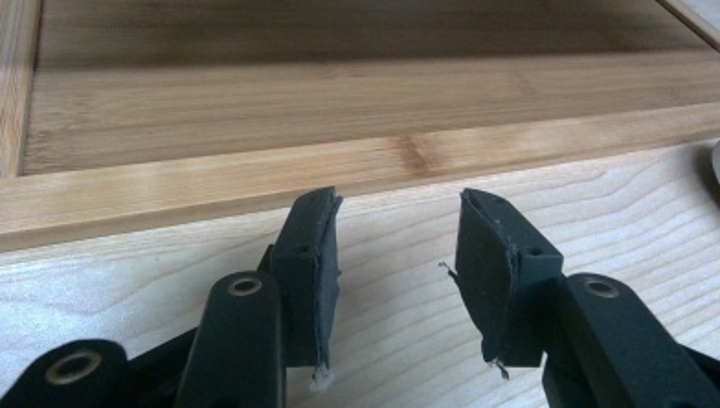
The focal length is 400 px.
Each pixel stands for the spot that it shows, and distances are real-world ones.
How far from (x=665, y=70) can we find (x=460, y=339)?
25.6cm

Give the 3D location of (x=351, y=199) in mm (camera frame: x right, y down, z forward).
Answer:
(-3, -2, 154)

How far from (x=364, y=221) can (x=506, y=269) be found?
0.08m

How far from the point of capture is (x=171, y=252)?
0.13m

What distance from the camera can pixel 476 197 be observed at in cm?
9.6

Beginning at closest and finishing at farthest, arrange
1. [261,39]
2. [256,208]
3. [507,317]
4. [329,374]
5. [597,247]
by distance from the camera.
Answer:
[507,317]
[329,374]
[256,208]
[597,247]
[261,39]

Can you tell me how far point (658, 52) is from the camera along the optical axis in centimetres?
27.8

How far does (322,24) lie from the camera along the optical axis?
8.31 inches

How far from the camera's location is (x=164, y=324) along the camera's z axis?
0.377 ft

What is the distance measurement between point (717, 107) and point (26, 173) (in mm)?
343

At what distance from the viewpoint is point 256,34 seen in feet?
0.64

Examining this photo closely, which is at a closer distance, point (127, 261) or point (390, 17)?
point (127, 261)

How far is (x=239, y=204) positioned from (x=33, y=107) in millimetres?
84

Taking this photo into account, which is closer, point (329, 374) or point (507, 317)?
point (507, 317)

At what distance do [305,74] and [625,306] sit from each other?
0.16 m

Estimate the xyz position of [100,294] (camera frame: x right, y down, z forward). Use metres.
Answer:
(-0.076, 0.027, 0.116)

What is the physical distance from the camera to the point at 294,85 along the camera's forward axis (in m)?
0.18

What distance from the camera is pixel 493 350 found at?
0.268 feet

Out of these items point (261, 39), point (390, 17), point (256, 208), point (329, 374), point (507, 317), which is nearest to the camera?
point (507, 317)

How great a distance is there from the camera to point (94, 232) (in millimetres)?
123

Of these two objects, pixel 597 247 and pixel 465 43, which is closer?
pixel 597 247

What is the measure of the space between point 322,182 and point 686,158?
20.6cm

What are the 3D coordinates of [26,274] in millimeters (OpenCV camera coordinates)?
(-97, 21, 115)
